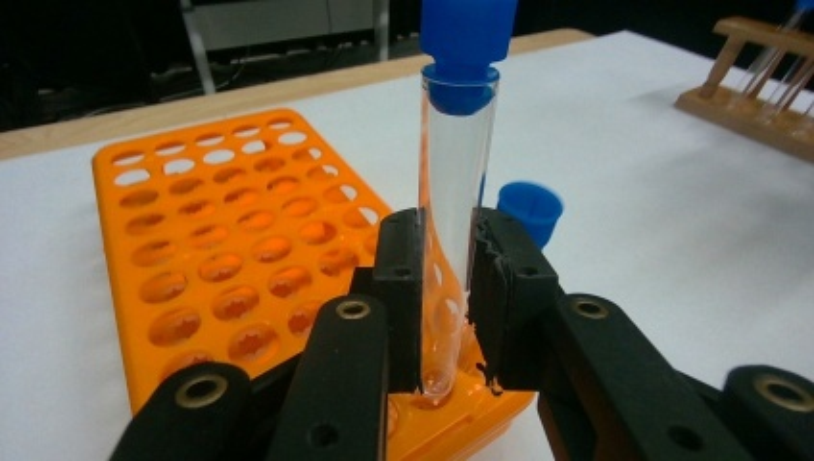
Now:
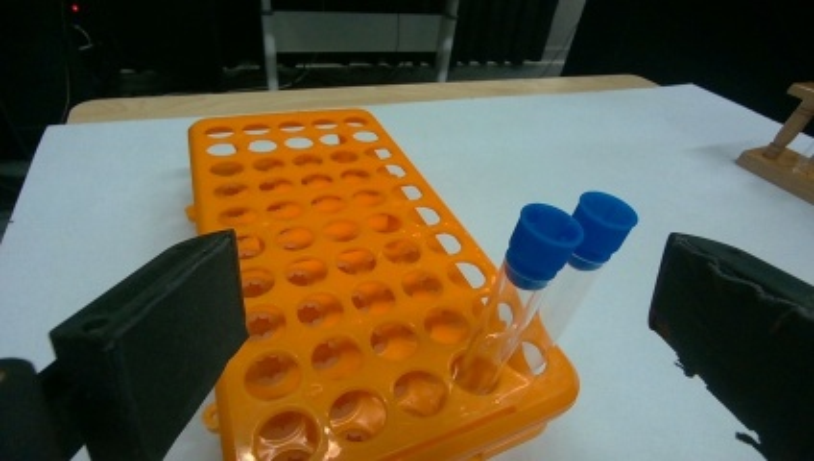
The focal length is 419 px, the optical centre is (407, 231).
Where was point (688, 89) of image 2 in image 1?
[623, 37]
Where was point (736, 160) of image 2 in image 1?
[674, 104]
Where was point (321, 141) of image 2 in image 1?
[243, 150]
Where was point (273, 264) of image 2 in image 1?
[198, 301]
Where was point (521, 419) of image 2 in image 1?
[480, 426]
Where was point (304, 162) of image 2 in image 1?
[226, 177]
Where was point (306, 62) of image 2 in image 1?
[240, 56]
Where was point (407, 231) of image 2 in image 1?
[345, 237]
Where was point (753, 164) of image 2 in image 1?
[691, 105]
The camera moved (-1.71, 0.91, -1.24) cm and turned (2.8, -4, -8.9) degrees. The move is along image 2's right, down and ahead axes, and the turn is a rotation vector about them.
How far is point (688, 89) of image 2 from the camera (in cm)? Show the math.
Match in image 1: (623, 37)
Lens distortion: small
Corrected for the turn = (623, 37) rotated by (-2.8, 4, 8.9) degrees = (684, 92)
Disparity in x = 684 - 688 = -4 px, too small to triangulate
Estimated depth ≈ 61.8 cm
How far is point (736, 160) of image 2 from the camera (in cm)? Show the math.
Match in image 1: (674, 104)
Lens distortion: small
Corrected for the turn = (674, 104) rotated by (-2.8, 4, 8.9) degrees = (729, 167)
Disparity in x = 729 - 736 = -7 px, too small to triangulate
Estimated depth ≈ 43.7 cm
